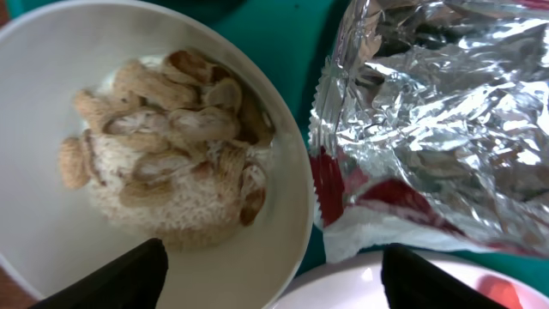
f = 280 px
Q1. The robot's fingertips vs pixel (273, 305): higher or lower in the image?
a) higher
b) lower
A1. a)

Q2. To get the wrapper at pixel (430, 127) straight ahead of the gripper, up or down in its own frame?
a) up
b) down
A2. a)

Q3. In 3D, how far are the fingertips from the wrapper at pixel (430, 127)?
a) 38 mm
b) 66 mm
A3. b)

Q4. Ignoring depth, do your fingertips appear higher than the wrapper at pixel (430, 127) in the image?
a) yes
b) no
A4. b)

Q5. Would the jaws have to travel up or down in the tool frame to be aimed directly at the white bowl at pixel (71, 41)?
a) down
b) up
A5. b)

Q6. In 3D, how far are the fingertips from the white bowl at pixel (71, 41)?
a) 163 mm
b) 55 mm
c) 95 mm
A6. c)

